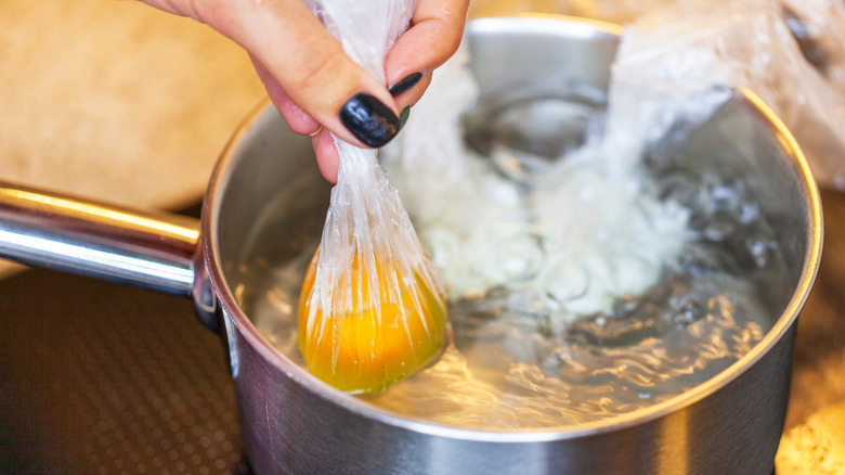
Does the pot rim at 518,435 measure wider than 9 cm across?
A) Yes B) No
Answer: A
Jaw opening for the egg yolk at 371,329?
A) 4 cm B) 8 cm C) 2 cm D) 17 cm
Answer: A
